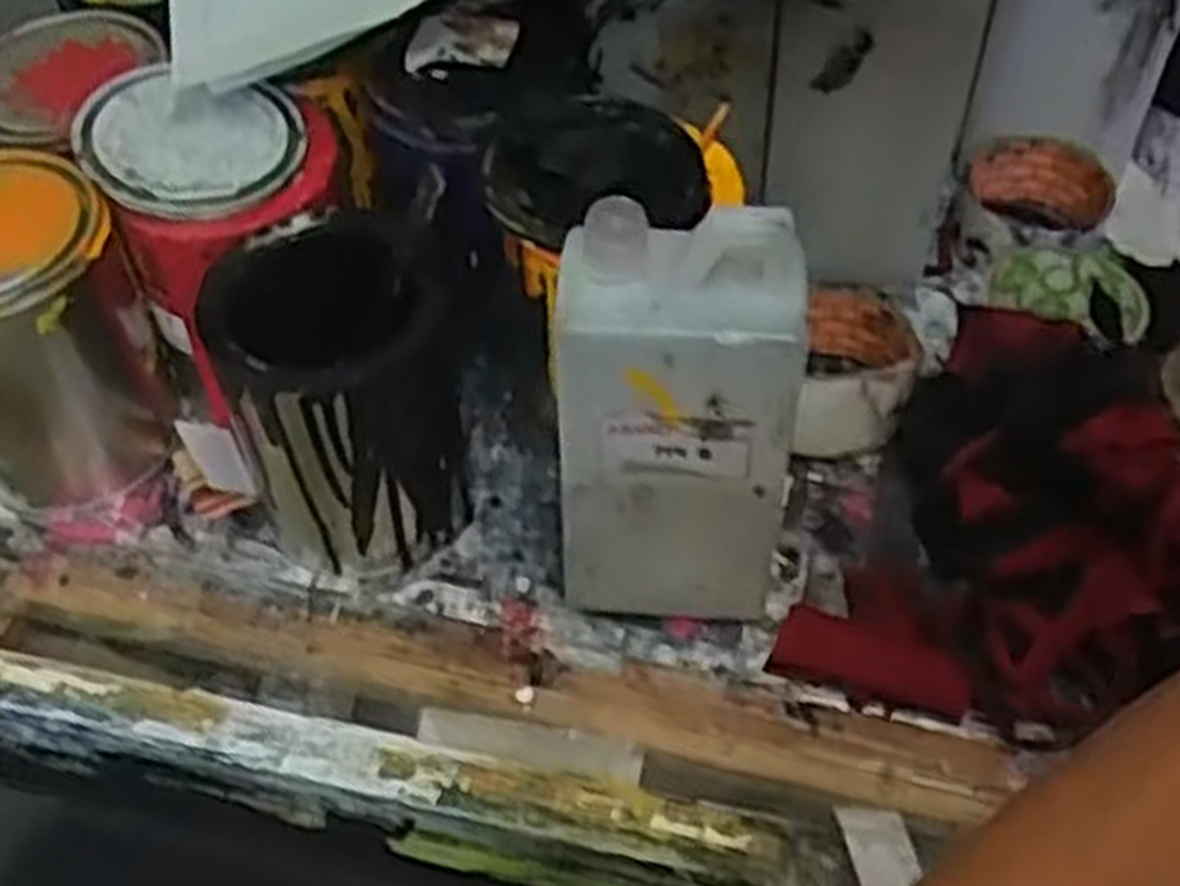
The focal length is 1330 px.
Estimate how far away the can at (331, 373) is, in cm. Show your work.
Endpoints: (341, 211), (341, 576)
Actual size ≈ 17.2 cm
Size in pixels = 576 - 211 = 365 px
Depth = focal length × actual size / size in pixels = 1330 × 17.2 / 365 = 62.7 cm
